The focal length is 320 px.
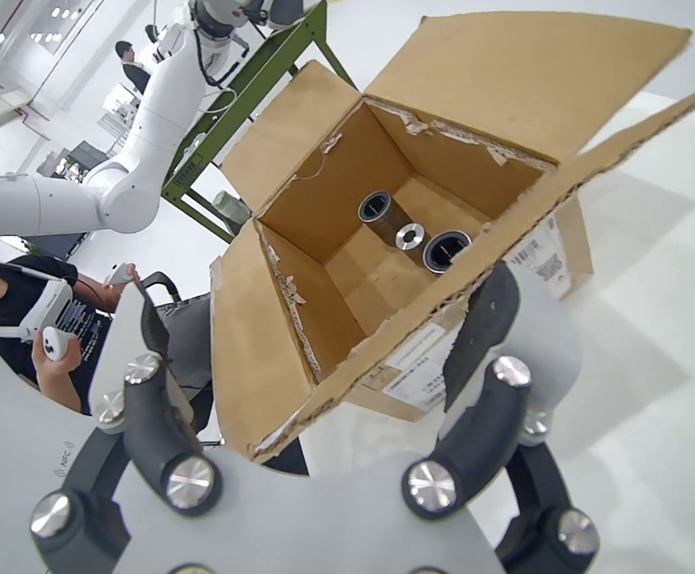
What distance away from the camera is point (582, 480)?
260 millimetres

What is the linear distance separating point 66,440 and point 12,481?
2.58 inches

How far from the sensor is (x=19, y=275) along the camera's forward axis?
0.659 meters

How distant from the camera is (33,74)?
4326 millimetres

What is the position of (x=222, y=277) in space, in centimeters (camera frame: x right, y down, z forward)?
(-18.0, -1.3, 43.7)

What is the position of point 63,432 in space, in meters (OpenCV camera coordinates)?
(-0.314, 0.163, 0.323)

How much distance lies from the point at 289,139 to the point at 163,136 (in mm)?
234

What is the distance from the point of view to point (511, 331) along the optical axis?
0.080m

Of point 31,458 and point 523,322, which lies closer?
point 523,322

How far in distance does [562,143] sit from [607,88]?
4.5cm

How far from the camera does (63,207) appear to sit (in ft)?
1.415

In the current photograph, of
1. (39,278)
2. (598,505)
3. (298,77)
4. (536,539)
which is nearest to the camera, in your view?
(536,539)

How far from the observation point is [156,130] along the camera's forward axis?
0.480 meters

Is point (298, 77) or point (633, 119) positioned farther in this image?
point (298, 77)

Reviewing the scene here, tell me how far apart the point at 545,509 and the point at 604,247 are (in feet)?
1.099

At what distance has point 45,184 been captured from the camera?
0.410 meters

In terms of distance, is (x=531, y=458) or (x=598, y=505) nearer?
(x=531, y=458)

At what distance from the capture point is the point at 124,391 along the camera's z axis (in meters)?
0.073

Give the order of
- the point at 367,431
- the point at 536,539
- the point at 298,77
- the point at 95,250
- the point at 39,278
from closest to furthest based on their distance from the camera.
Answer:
1. the point at 536,539
2. the point at 367,431
3. the point at 298,77
4. the point at 39,278
5. the point at 95,250

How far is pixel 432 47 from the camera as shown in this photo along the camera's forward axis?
339 mm

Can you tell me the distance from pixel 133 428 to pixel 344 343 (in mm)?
292

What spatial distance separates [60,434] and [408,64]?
578mm

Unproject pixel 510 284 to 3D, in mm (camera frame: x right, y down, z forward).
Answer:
(44, -1, 90)
